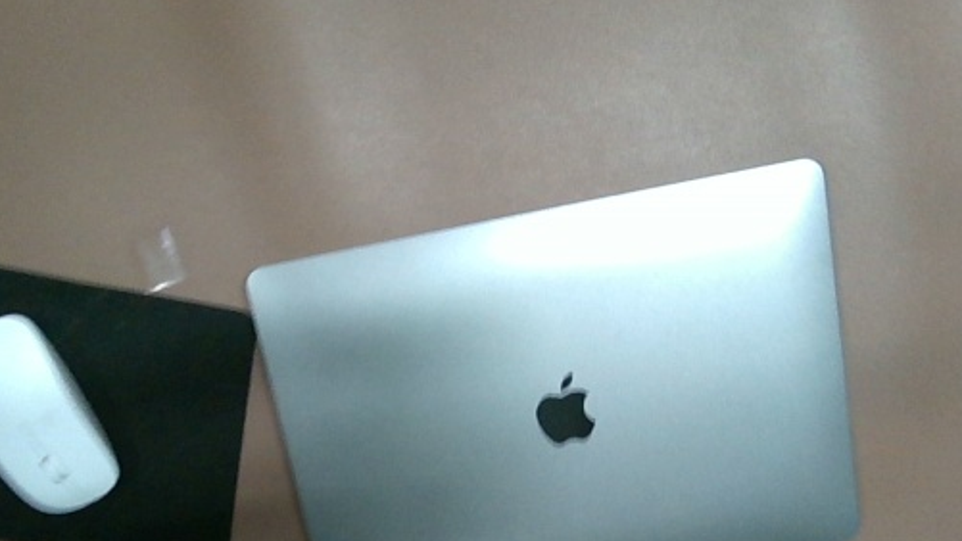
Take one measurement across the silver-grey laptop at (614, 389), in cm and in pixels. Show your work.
Physical span ≈ 30.3 cm
Edge pixels: (289, 453), (839, 346)
Span in pixels = √((839 − 289)² + (453 − 346)²) = 560 px
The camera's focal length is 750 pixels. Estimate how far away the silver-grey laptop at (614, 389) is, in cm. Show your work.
Distance = focal length × physical span / span in pixels = 750 × 30.3 / 560 = 40.6 cm
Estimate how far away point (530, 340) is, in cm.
39.7
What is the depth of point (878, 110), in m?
0.38
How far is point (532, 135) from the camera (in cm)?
38.4
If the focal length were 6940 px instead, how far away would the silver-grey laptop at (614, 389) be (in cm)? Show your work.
Distance = focal length × physical span / span in pixels = 6940 × 30.3 / 560 = 375.5 cm
